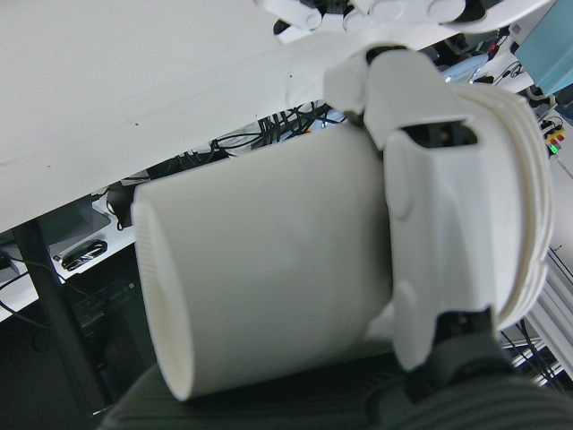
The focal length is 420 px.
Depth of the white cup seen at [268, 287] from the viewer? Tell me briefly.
4.0 in, roughly.
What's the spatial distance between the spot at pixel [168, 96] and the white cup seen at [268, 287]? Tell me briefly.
About 17.9 in apart.
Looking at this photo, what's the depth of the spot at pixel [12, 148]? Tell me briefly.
Maybe 17.4 in.
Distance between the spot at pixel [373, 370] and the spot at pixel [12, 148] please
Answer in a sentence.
The distance is about 18.6 in.
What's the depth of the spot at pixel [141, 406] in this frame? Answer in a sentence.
It's about 4.4 in away.
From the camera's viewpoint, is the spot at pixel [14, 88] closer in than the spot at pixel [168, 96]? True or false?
True
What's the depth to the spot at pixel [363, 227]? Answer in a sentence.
It's roughly 4.3 in from the lens.
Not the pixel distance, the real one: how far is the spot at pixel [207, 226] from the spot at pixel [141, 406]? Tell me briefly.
About 2.1 in.
